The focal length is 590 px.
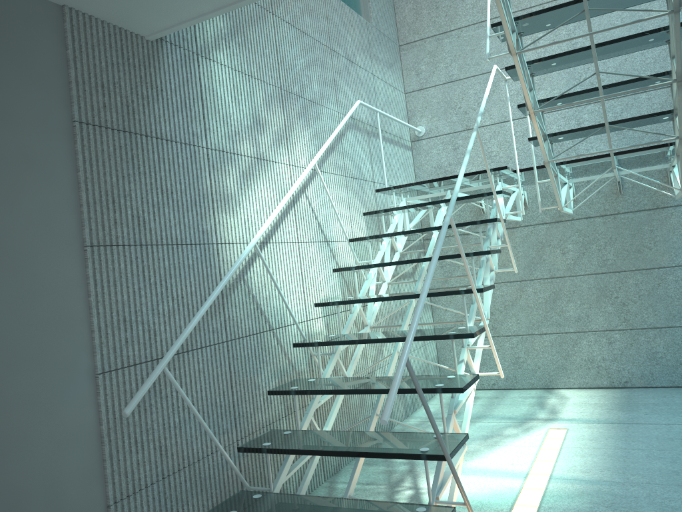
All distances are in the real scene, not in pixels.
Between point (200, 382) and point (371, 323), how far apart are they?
115cm

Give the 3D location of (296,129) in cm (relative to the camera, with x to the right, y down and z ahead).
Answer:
(-24, -57, 317)

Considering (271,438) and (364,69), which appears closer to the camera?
(271,438)

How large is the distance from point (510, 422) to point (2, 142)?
3.13 m

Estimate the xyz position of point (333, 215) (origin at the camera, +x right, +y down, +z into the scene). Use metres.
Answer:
(-0.04, -0.12, 3.42)

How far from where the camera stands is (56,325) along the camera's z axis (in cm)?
175

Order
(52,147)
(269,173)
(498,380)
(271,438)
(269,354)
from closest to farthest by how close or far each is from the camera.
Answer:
(52,147) < (271,438) < (269,354) < (269,173) < (498,380)

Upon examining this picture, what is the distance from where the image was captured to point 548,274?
4.35 metres

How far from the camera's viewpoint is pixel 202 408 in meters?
2.25

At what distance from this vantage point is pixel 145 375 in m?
2.01

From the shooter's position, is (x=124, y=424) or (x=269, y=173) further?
(x=269, y=173)

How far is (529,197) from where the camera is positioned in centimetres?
441

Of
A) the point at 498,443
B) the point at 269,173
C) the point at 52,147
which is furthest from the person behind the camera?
the point at 498,443

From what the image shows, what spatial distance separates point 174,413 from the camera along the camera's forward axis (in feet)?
6.93

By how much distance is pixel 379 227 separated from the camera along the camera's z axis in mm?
4007

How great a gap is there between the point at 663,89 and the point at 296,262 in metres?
2.86

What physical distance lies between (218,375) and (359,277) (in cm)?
145

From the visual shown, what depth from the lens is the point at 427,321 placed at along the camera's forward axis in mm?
4622

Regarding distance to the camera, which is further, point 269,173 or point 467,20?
point 467,20

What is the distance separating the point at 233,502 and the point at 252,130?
1601 mm

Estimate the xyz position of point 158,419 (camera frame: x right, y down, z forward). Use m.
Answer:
(-0.63, 0.64, 2.04)

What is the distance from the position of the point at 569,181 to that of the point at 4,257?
11.2 feet

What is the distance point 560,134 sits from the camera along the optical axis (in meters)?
3.26
